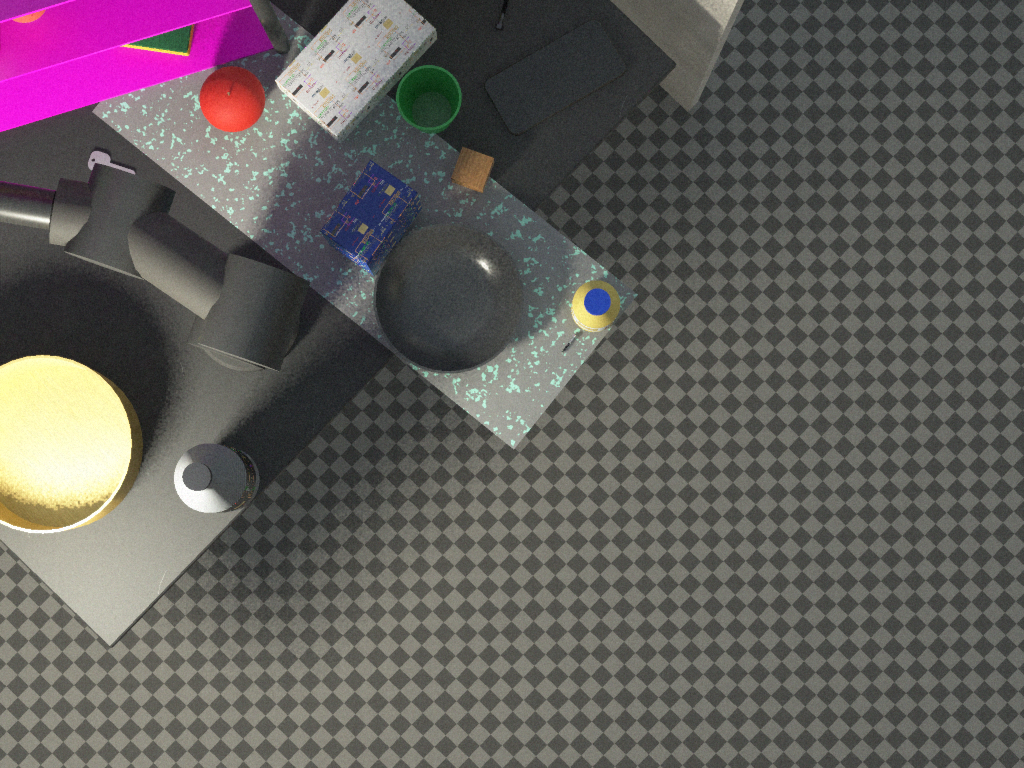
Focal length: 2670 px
A straight line from the key at pixel (105, 160) to the bottle at pixel (595, 306) would be 0.61 m long.
From the lens, the bottle at pixel (595, 306) is about 3.01 m away.
The estimated depth of the box at pixel (372, 217) from the camera is 2.96 m.
Along the camera's viewing axis, the key at pixel (105, 160) is 3.13 m out.
Seen from the camera, of the surface at (262, 86) and the surface at (385, 376) the further one is the surface at (385, 376).
Between the surface at (283, 48) and the surface at (791, 46), the one more in the foreground is the surface at (283, 48).
The vector from the box at pixel (372, 217) to the surface at (119, 94) has a length of 0.38 m.
